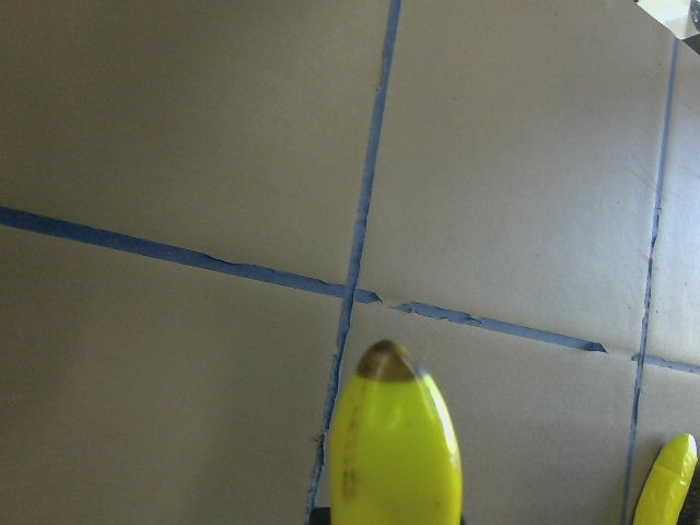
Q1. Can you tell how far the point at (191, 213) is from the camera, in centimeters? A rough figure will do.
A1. The point at (191, 213) lies at roughly 33 cm from the camera.

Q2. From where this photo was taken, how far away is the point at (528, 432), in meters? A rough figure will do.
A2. From the lens, the point at (528, 432) is about 0.49 m away.

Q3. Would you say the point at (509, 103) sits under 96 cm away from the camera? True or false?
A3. true

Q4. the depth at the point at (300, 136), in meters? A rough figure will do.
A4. From the viewpoint of this photo, the point at (300, 136) is 0.37 m away.

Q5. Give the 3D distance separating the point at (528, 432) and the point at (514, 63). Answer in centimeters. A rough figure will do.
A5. The vector from the point at (528, 432) to the point at (514, 63) has a length of 35 cm.

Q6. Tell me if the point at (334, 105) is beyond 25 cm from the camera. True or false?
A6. true

